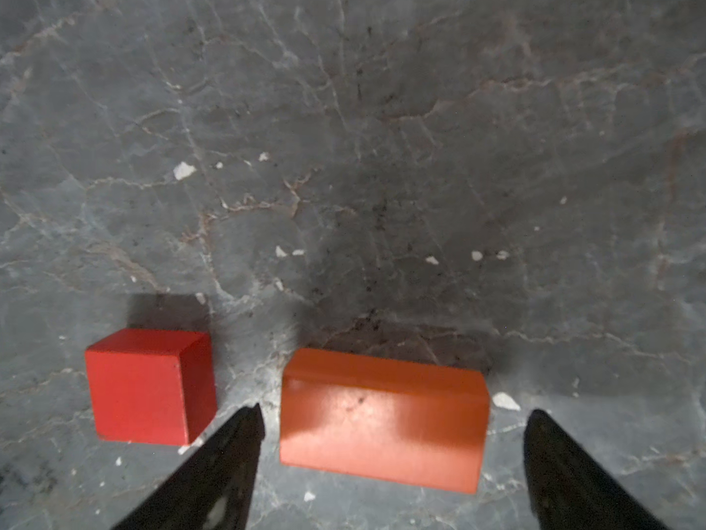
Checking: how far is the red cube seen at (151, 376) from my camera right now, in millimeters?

Around 98mm

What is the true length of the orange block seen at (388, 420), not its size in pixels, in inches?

Around 2.3in

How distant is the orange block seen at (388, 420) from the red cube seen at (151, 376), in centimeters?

Around 7.1cm

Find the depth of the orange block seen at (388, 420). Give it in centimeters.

Around 9.5cm

